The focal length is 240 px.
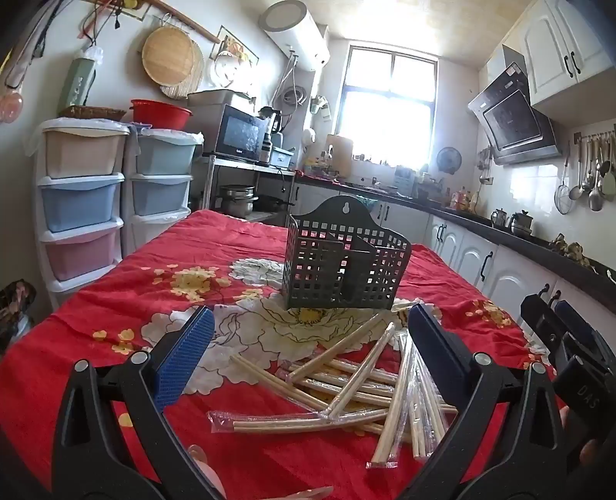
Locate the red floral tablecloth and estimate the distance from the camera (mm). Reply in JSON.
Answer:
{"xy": [116, 292], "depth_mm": 246}

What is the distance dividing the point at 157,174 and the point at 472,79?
3.345 metres

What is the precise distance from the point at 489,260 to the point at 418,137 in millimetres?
2069

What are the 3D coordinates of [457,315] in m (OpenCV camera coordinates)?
(0.273, 0.128, 0.356)

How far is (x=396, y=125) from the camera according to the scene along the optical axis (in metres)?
2.344

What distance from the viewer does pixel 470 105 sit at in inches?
56.31

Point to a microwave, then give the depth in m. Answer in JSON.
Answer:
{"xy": [239, 135], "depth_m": 1.138}

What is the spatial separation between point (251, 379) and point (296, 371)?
43 mm

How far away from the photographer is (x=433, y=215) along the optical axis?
5.772 feet

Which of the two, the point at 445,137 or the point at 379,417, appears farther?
the point at 445,137

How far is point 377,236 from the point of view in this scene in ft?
1.295

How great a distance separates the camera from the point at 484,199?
5.782 ft

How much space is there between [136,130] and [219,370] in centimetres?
83.1

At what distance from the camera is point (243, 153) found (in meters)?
1.229

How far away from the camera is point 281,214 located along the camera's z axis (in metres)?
2.085

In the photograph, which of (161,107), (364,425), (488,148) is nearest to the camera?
(364,425)

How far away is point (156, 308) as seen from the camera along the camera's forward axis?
230mm

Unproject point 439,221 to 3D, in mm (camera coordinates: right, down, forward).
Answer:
(994, -182, 1583)

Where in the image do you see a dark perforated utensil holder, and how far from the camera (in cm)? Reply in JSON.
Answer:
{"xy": [343, 265], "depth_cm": 32.4}
